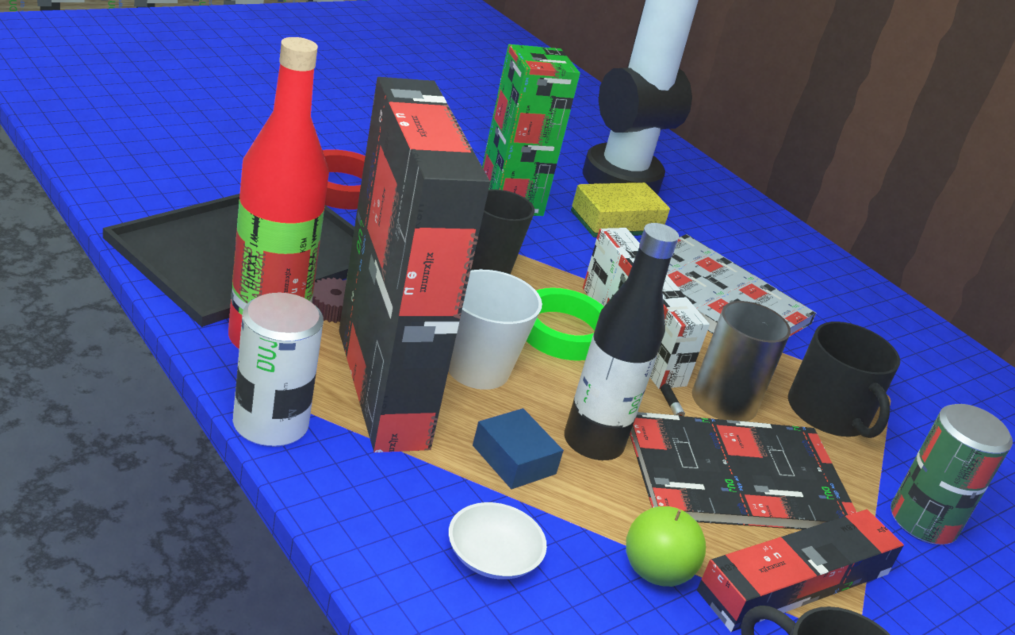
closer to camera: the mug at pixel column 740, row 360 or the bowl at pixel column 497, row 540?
The bowl
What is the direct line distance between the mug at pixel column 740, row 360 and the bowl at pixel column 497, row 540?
32.4 cm
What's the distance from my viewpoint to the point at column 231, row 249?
122.0 cm
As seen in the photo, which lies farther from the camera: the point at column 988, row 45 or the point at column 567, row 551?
The point at column 988, row 45
